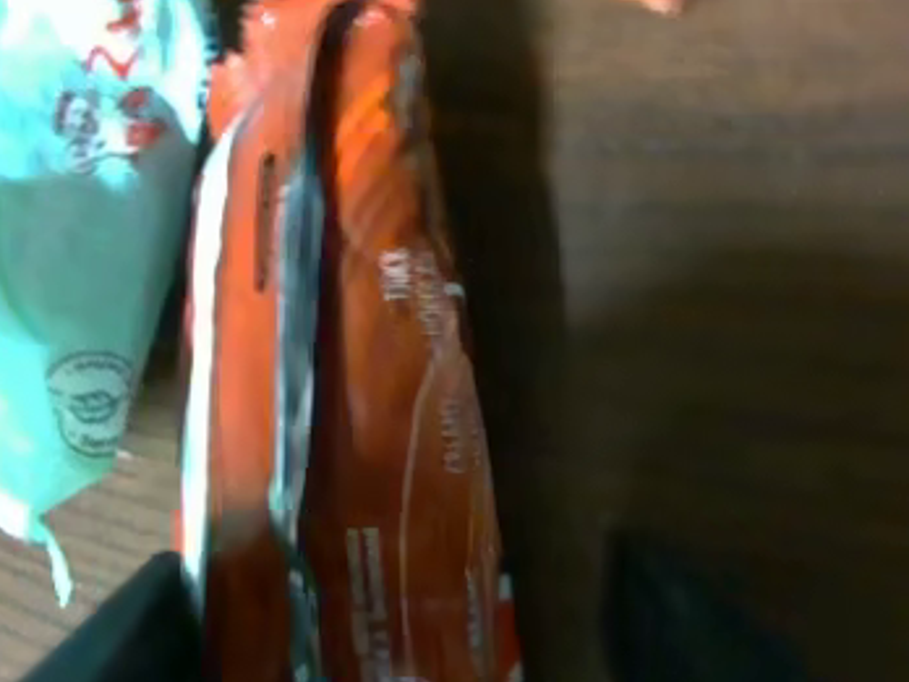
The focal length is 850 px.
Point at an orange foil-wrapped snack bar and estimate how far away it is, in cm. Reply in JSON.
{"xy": [340, 529], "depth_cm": 8.1}
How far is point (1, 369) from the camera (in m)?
0.095
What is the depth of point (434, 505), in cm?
8.4
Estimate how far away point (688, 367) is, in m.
0.096
